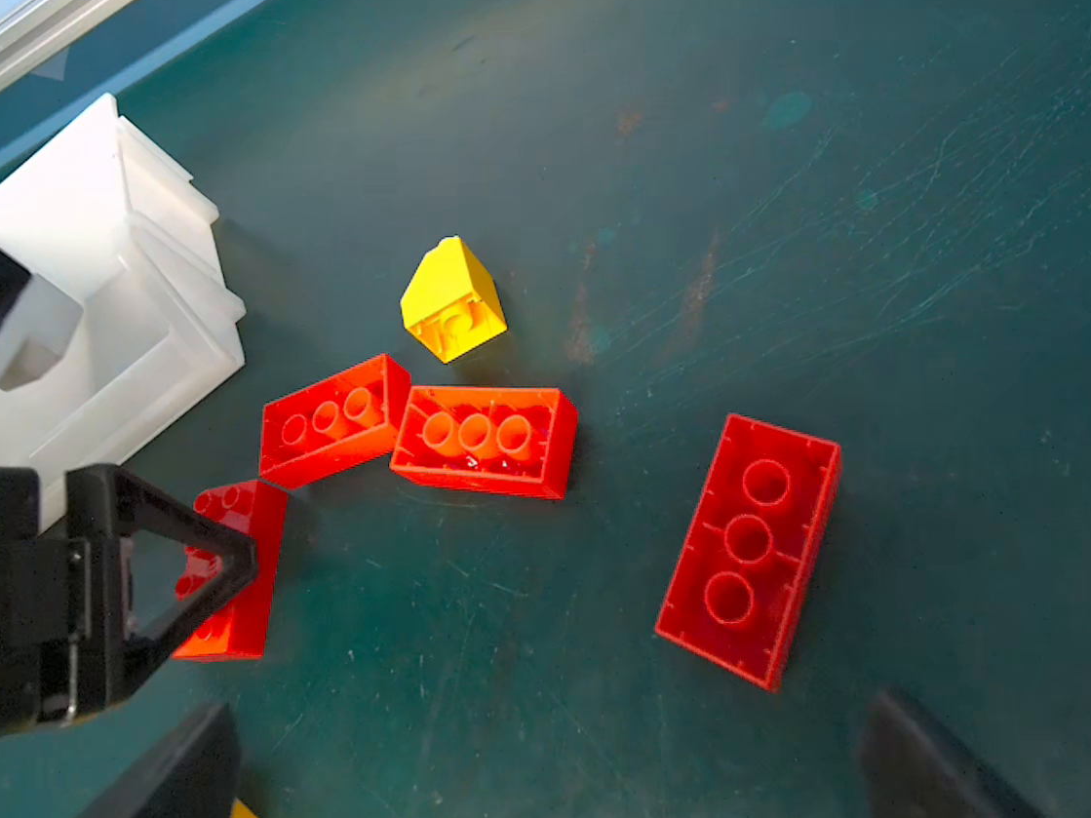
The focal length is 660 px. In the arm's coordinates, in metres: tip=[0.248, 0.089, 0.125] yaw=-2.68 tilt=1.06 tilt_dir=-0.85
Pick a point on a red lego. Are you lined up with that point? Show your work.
Red lego: at (751, 546)
Spot straight below the gripper: (690, 757)
Error right in the image ≈ 0.028 m
Error up in the image ≈ 0.049 m
Image right, in the arm's axes = (cos(yaw), sin(yaw)) = (cos(-2.68), sin(-2.68)) = (-0.895, -0.445)
Image up, in the arm's axes = (-sin(yaw), cos(yaw)) = (0.445, -0.895)
Move = error right × image right + error up × image up = 0.028 × (-0.895, -0.445) + 0.049 × (0.445, -0.895) = (-0.003, -0.056) m
Goal = tip + move = (0.248, 0.089) + (-0.003, -0.056) = (0.245, 0.033) m
Length of the move = √((-0.003)² + (-0.056)²) = 0.056 m
Lined up (within 0.02 m)? 0.056 ≥ 0.02, so no
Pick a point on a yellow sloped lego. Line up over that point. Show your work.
Yellow sloped lego: at (452, 306)
Spot straight below the gripper: (690, 757)
Error right in the image ≈ -0.066 m
Error up in the image ≈ 0.147 m
Image right, in the arm's axes = (cos(yaw), sin(yaw)) = (cos(-2.68), sin(-2.68)) = (-0.895, -0.445)
Image up, in the arm's axes = (-sin(yaw), cos(yaw)) = (0.445, -0.895)
Move = error right × image right + error up × image up = -0.066 × (-0.895, -0.445) + 0.147 × (0.445, -0.895) = (0.124, -0.102) m
Goal = tip + move = (0.248, 0.089) + (0.124, -0.102) = (0.372, -0.013) m
Length of the move = √(0.124² + (-0.102)²) = 0.161 m
Lined up before moving (within 0.02 m)? 0.161 ≥ 0.02, so no
